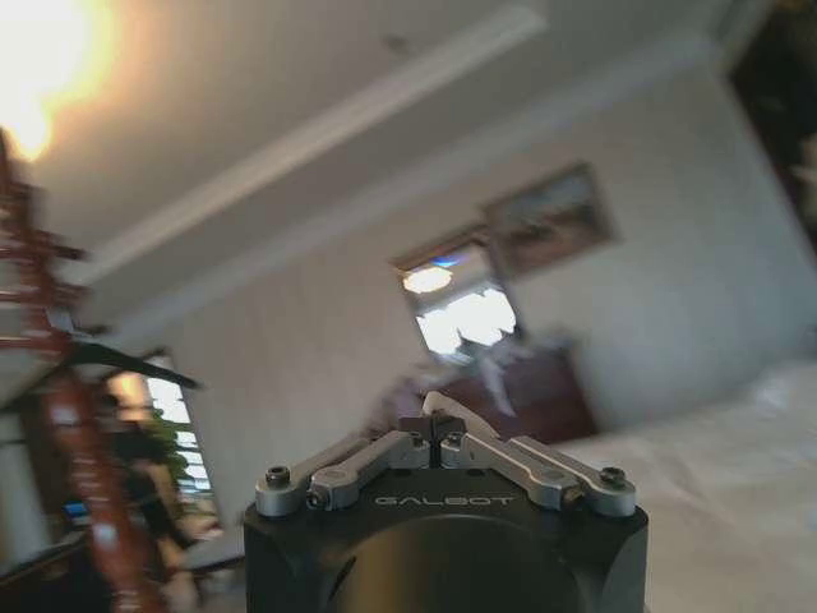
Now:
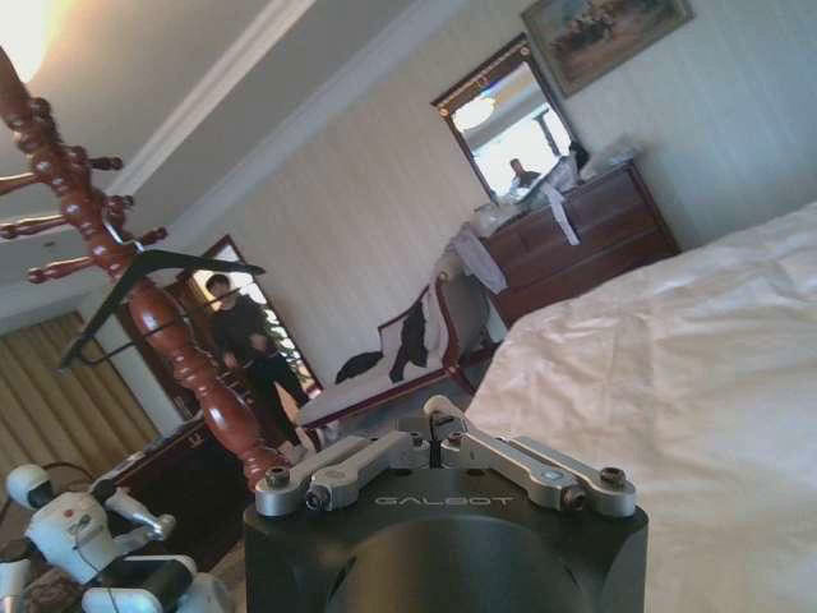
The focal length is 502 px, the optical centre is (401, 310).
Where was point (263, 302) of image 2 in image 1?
[184, 421]
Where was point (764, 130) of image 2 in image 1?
[675, 344]
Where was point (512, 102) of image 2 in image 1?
[463, 278]
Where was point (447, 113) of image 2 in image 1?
[403, 274]
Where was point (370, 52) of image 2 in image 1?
[346, 210]
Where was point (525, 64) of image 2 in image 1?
[481, 248]
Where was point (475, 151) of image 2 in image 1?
[422, 313]
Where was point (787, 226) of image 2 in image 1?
[692, 431]
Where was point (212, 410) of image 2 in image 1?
[102, 527]
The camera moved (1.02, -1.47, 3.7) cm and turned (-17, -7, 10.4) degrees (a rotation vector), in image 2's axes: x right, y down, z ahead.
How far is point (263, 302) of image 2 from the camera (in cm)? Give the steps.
In image 1: (184, 421)
Lens distortion: small
With the camera's turn undone = (184, 421) rotated by (17, 7, -10.4) degrees = (267, 299)
Parallax in x = 267 - 263 = 4 px, too small to triangulate
Estimated depth ≈ 492.2 cm
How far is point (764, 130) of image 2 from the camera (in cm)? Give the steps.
In image 1: (675, 344)
Lens distortion: small
With the camera's turn undone = (675, 344) rotated by (17, 7, -10.4) degrees = (762, 127)
Parallax in y = 127 - 130 = -3 px, too small to triangulate
Estimated depth ≈ 288.5 cm
